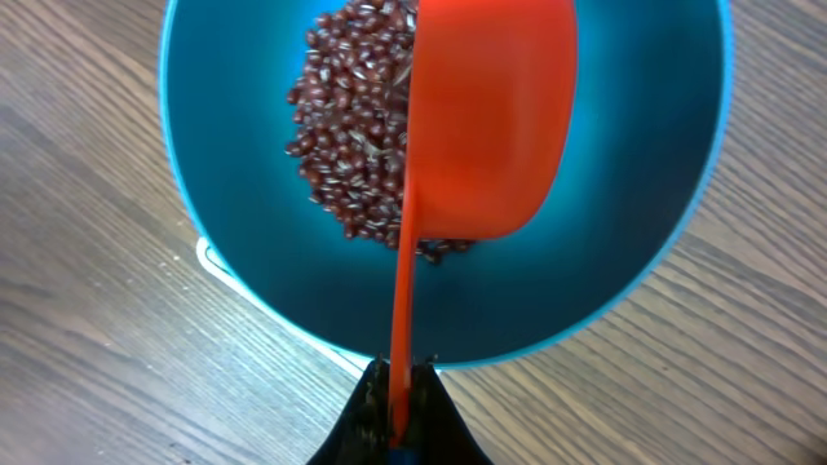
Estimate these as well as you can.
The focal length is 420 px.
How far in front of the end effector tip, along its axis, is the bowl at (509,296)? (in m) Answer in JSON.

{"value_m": 0.061}

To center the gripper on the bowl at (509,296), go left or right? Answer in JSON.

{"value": "right"}

